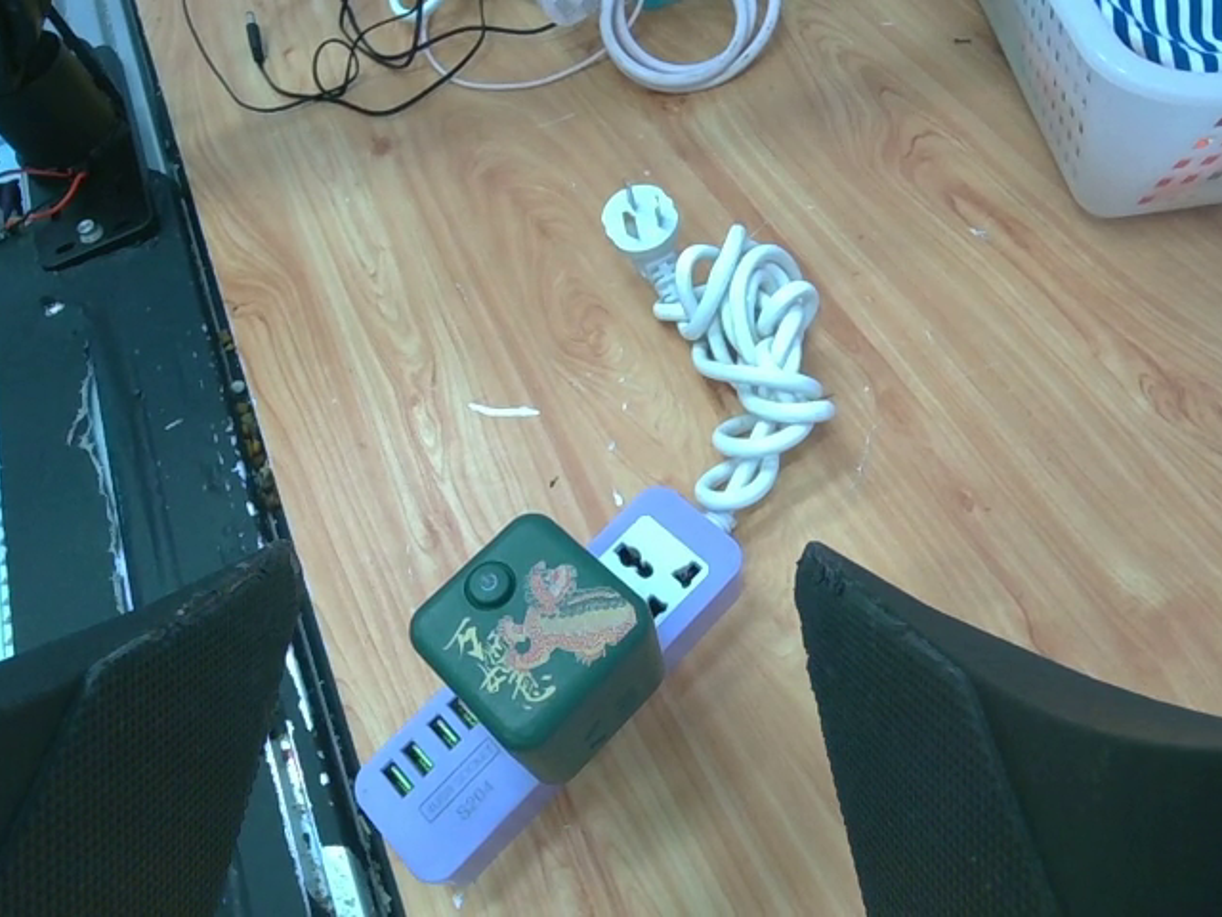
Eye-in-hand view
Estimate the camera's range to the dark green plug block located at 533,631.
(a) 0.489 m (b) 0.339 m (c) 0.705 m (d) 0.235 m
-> (d) 0.235 m
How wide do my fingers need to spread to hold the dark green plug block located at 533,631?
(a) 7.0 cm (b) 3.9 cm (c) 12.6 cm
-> (a) 7.0 cm
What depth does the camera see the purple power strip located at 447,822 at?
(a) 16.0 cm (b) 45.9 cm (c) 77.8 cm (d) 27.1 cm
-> (d) 27.1 cm
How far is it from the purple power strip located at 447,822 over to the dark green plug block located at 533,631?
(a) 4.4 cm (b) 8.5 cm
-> (b) 8.5 cm
